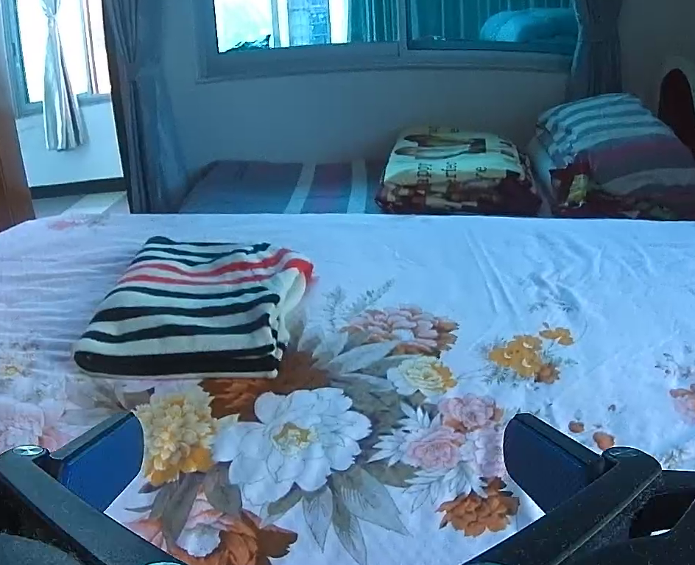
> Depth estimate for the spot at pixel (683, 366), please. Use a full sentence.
The z-distance from the camera to the spot at pixel (683, 366) is 50.8 cm.
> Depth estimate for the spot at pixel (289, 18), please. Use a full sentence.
The z-distance from the camera to the spot at pixel (289, 18) is 226.1 cm.
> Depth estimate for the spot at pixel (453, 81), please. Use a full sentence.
The z-distance from the camera to the spot at pixel (453, 81) is 213.7 cm.
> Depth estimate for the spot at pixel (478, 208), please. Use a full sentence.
The z-distance from the camera to the spot at pixel (478, 208) is 165.6 cm.
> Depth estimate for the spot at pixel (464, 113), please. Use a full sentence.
The z-distance from the camera to the spot at pixel (464, 113) is 217.0 cm.
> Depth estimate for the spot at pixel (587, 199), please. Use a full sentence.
The z-distance from the camera to the spot at pixel (587, 199) is 160.0 cm.
